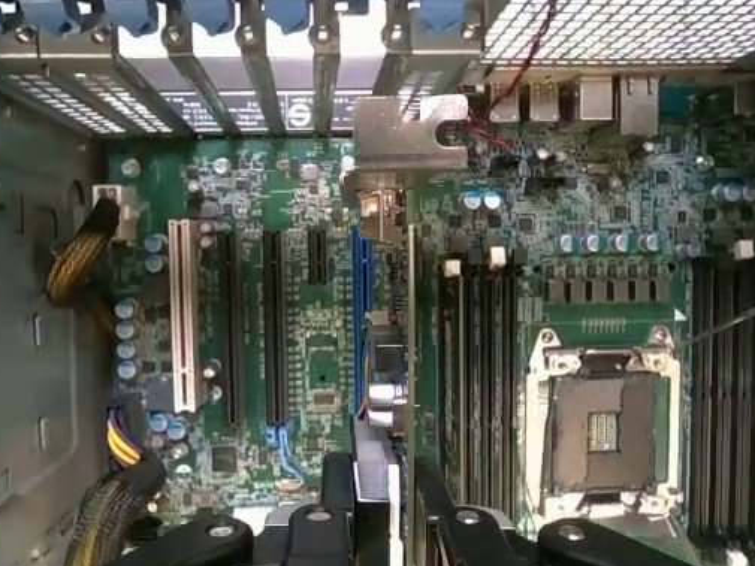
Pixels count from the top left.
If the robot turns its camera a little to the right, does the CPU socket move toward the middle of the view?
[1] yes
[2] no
[1] yes

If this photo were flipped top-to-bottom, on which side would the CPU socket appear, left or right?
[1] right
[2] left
[1] right

